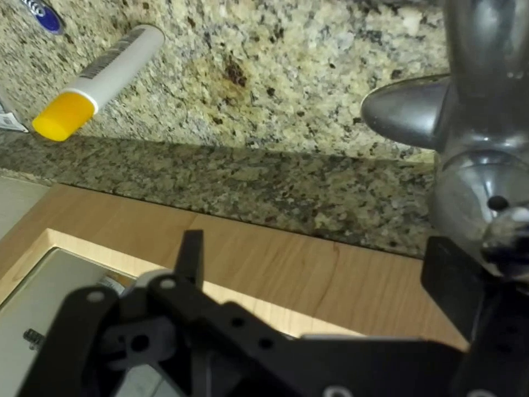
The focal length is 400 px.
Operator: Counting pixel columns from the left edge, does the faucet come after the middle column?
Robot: yes
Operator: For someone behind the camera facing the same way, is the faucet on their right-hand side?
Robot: yes
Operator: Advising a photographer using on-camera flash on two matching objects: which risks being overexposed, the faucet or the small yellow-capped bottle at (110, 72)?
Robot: the faucet
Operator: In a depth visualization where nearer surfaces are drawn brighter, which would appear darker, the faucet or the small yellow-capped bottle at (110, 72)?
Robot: the small yellow-capped bottle
